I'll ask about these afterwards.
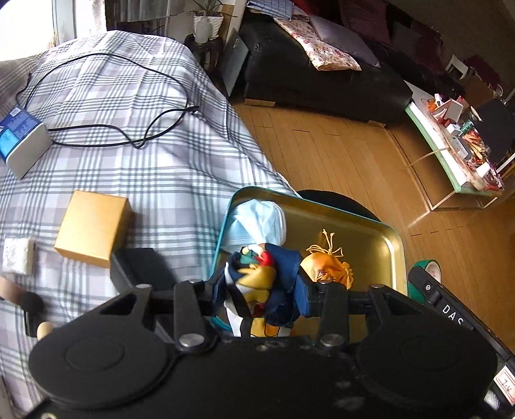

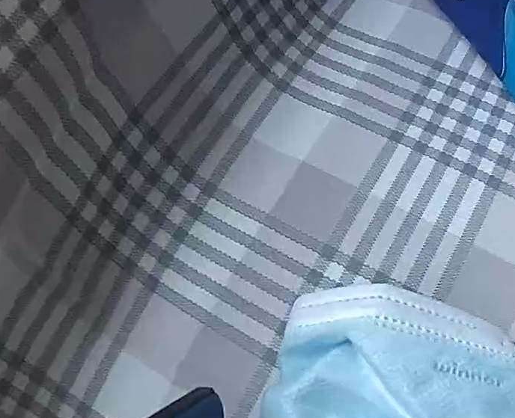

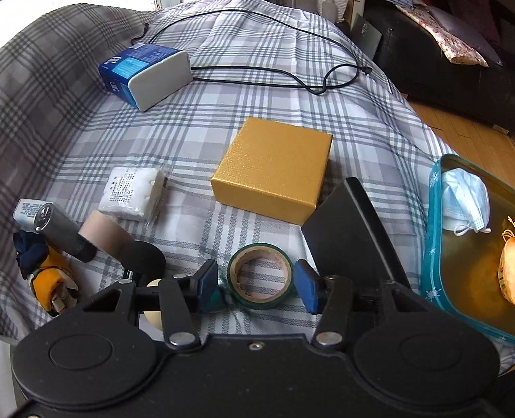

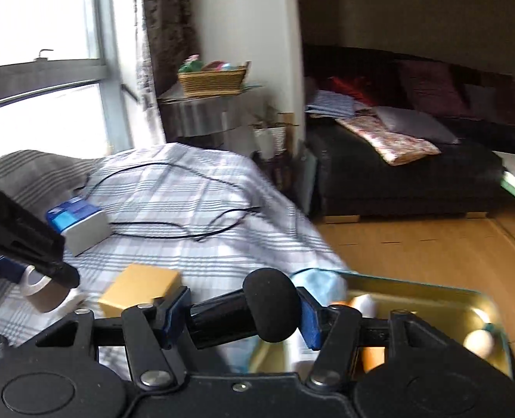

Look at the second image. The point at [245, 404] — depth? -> I'd estimate 18.3 cm.
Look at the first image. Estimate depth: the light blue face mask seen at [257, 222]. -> Somewhere near 32.0 cm.
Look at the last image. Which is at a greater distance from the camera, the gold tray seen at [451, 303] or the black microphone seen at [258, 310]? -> Looks like the gold tray.
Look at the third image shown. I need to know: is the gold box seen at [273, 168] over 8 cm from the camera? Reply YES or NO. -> YES
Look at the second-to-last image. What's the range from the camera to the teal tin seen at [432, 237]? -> I'd estimate 19.3 cm.
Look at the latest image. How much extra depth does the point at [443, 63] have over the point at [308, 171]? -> 79.1 cm.
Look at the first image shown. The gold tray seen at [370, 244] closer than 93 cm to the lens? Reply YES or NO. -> YES
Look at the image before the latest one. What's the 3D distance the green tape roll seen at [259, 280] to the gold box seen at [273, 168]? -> The distance is about 9.0 cm.
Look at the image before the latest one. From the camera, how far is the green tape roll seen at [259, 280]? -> It's 19.0 cm away.
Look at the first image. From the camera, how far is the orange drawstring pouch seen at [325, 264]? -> I'd estimate 30.1 cm.
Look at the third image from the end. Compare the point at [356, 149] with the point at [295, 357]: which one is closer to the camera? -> Looks like the point at [295, 357].
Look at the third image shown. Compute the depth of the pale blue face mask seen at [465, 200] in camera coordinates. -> About 20.2 cm.
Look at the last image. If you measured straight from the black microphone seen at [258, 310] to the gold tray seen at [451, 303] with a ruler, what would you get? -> About 35.1 cm, straight-line.
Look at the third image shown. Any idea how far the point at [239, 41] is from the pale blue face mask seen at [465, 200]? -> Looks like 46.6 cm.
